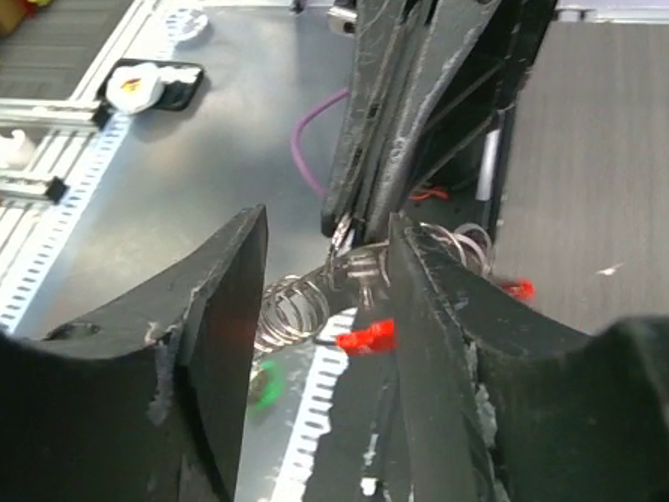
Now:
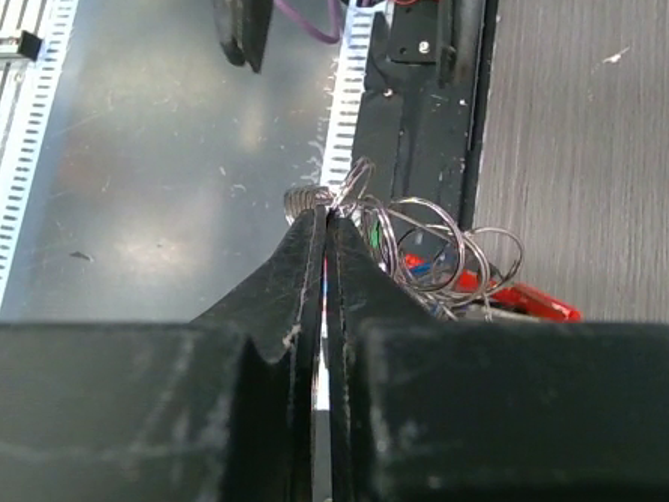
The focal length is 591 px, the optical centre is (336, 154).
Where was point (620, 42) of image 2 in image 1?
[612, 258]
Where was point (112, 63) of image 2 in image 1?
[129, 217]
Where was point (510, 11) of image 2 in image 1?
[512, 218]
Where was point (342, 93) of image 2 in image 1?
hidden
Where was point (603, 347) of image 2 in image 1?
on the gripper
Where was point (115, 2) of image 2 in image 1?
[145, 163]
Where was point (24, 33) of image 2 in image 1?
[55, 178]
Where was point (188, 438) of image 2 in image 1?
on the gripper
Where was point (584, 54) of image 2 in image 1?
[579, 265]
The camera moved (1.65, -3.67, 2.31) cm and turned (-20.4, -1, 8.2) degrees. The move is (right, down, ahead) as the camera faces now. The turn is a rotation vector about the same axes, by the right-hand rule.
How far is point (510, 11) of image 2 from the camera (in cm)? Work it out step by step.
In image 1: (512, 218)
Lens distortion: small
Corrected for the turn = (512, 218) rotated by (20.4, 1, -8.2) degrees = (522, -23)
Shift in y = -23 - 11 = -34 px
Pixels from centre = -23 - 154 = -177 px
Depth = (focal length * move down - pixels from centre * move ahead) / shift = (591 * (-3.67) - (-177) * 2.31) / (-34) = (-2168.97 - (-408.87)) / (-34) = -1760.1 / (-34) = 51.8 cm
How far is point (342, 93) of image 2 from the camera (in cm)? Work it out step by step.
In image 1: hidden, so can't triangulate
Estimated depth ~ 55.2 cm
